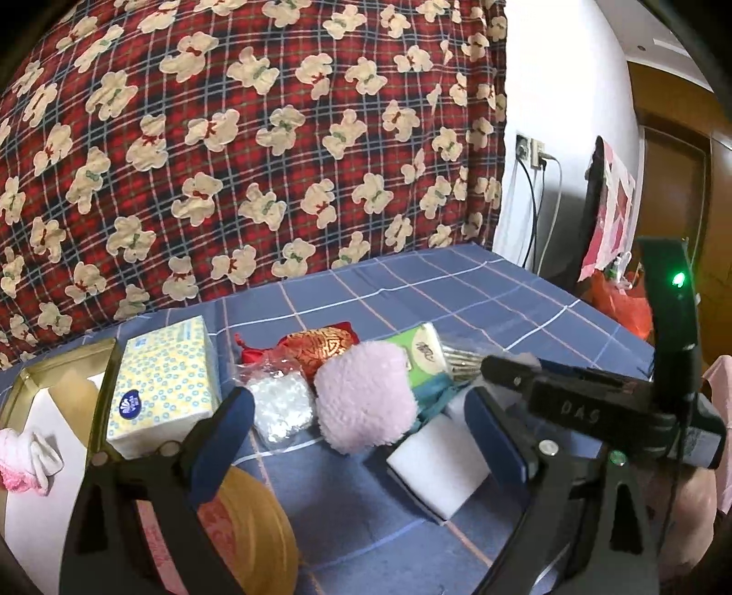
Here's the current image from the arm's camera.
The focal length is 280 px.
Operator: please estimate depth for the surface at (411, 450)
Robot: ~161 millimetres
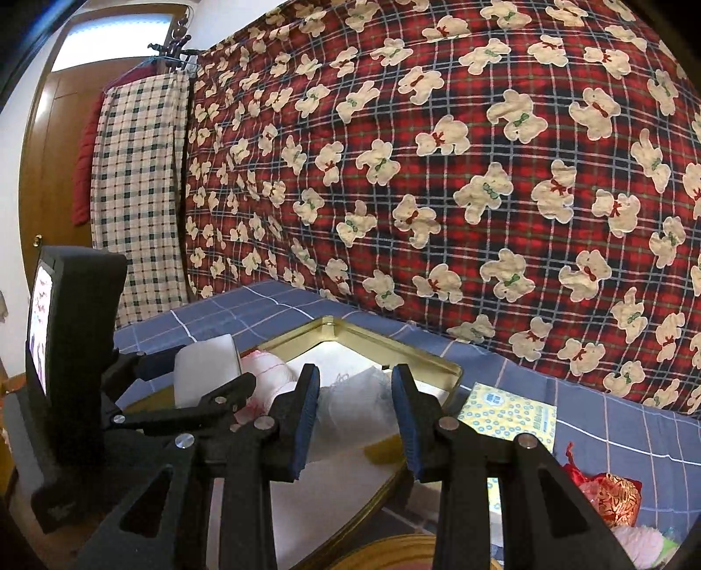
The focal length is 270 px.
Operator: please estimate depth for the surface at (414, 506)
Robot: ~154 millimetres
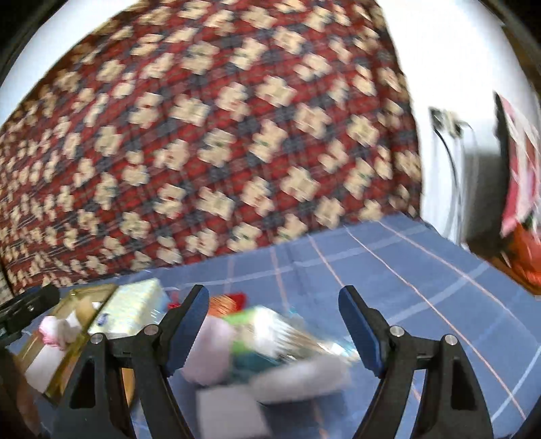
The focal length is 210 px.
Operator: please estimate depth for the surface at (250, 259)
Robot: ~428 millimetres
